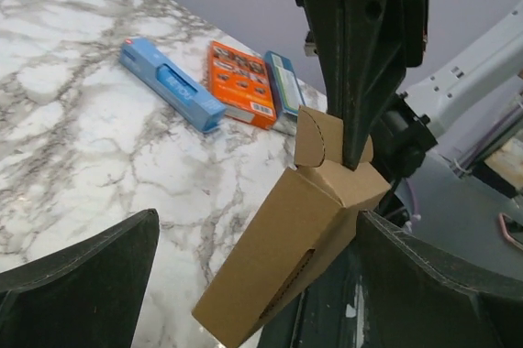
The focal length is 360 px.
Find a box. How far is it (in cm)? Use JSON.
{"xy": [304, 223], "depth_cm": 13.8}
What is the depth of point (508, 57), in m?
0.401
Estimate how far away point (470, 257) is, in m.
0.573
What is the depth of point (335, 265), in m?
0.424
